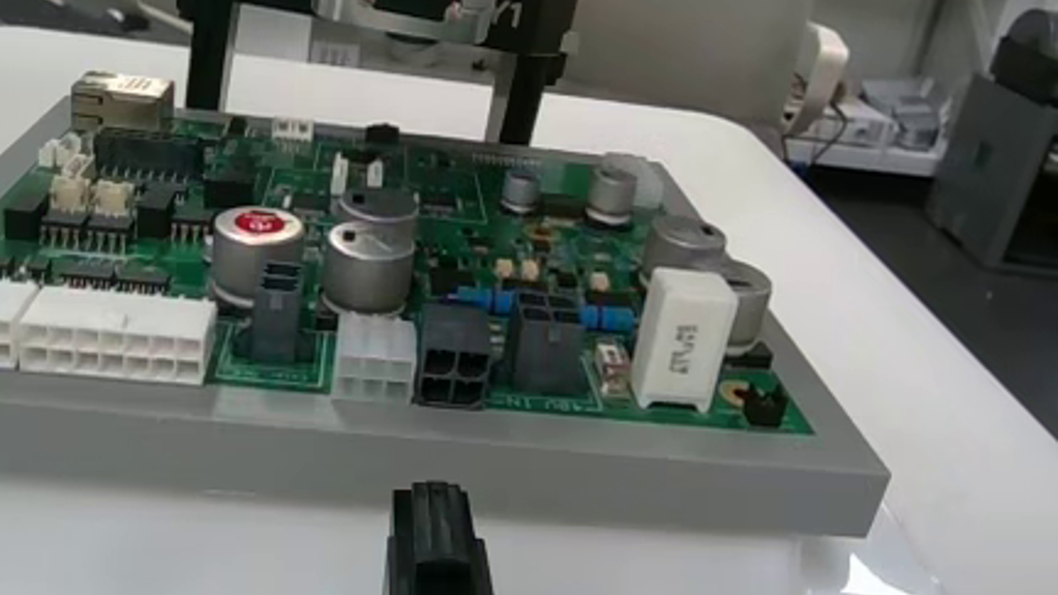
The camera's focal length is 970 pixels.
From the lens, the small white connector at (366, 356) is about 17 cm away.
